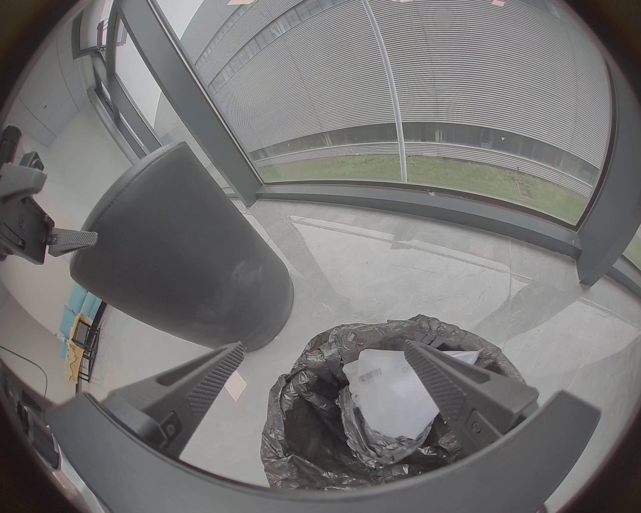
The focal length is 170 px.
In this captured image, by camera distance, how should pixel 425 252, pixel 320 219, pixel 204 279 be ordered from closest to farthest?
pixel 204 279, pixel 425 252, pixel 320 219

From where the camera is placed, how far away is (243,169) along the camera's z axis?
79.9cm

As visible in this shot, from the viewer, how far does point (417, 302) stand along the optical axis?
34.5 centimetres

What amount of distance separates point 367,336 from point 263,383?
1.208ft

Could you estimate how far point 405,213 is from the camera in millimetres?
493

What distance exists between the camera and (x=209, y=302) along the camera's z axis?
24.7 cm

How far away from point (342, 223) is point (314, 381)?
49.4 centimetres

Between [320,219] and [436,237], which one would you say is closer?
[436,237]

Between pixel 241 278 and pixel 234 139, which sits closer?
pixel 241 278

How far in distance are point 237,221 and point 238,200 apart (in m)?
0.896

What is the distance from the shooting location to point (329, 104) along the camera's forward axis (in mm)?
414

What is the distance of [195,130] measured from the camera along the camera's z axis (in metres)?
0.554

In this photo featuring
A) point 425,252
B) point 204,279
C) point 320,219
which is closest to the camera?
point 204,279

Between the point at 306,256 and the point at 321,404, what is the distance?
43.7cm

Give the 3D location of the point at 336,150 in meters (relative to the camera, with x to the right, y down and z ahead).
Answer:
(0.062, -0.377, 0.545)

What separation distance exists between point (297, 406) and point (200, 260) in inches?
8.85

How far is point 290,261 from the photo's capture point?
1.829ft

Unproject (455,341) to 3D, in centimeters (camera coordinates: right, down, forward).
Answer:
(10.9, 6.7, 10.6)

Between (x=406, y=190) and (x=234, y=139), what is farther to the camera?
(x=234, y=139)

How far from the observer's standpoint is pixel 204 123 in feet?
1.856

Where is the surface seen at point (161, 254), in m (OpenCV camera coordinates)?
(-0.203, -0.003, 0.174)

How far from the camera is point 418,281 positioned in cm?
36.9

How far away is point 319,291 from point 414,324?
33.4cm
